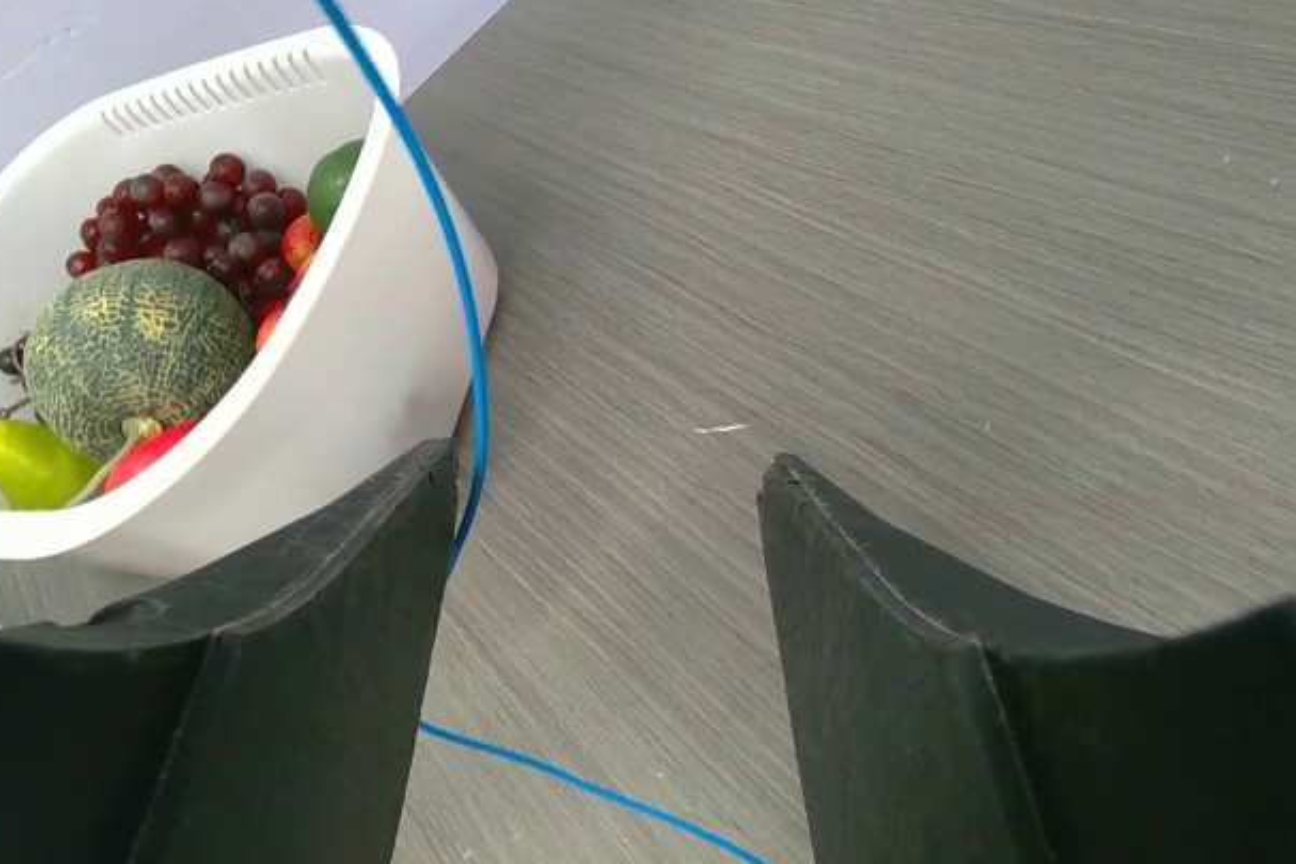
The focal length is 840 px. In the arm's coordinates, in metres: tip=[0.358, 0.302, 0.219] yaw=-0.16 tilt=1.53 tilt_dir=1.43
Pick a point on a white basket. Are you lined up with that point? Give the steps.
White basket: pixel (357, 378)
Going straight down, the gripper lands at: (836, 734)
Gap right in the picture ~ -0.165 m
Gap up in the picture ~ 0.137 m
Picture right, in the arm's axes = (cos(yaw), sin(yaw)) = (cos(-0.16), sin(-0.16)) = (0.987, -0.159)
Picture up, in the arm's axes = (-sin(yaw), cos(yaw)) = (0.159, 0.987)
Move = gap right * picture right + gap up * picture up = -0.165 * (0.987, -0.159) + 0.137 * (0.159, 0.987) = (-0.141, 0.161) m
Target = tip + move = (0.358, 0.302) + (-0.141, 0.161) = (0.217, 0.463) m
Length of the move = sqrt((-0.141)**2 + 0.161**2) = 0.214 m
Lined up (within 0.02 m)? 0.214 >= 0.02, so no
